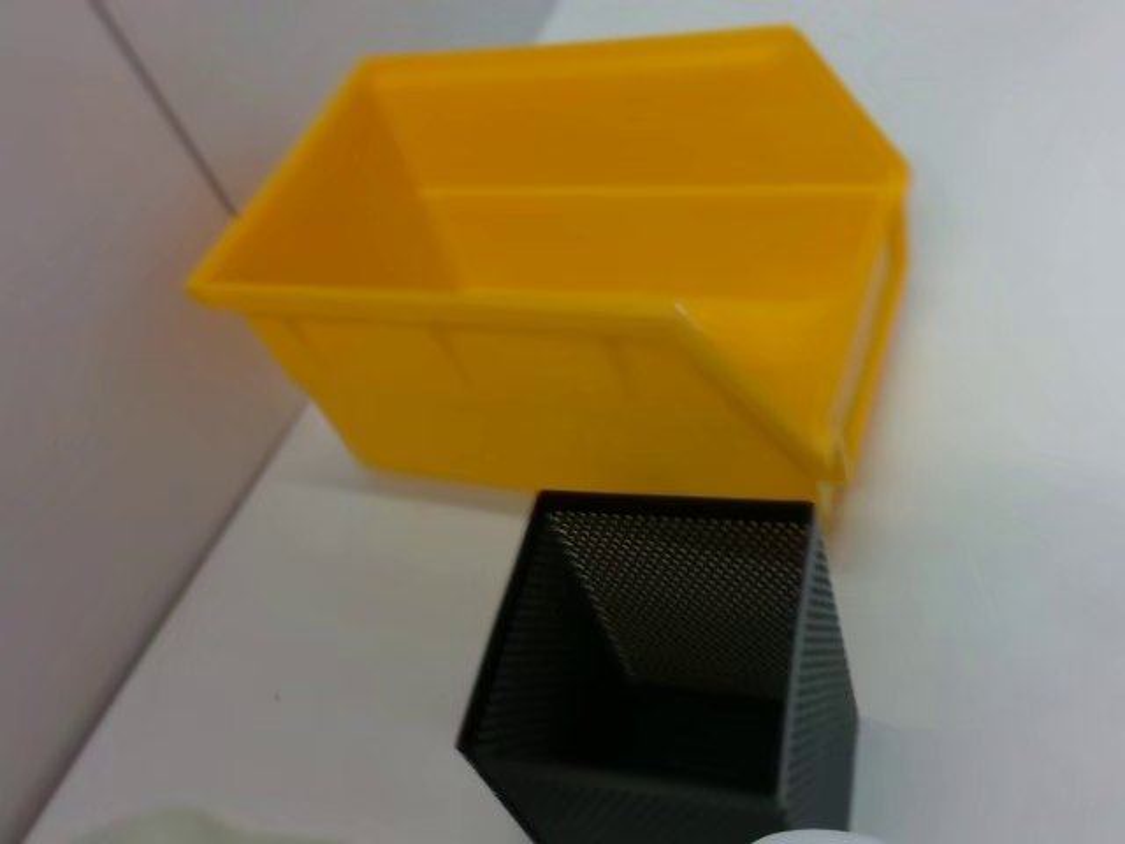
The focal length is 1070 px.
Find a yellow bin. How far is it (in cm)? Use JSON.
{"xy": [575, 264], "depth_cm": 47.7}
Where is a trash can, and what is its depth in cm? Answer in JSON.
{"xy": [661, 702], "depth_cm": 35.1}
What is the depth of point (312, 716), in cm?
39.2
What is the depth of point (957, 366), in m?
0.411
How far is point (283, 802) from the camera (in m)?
0.372
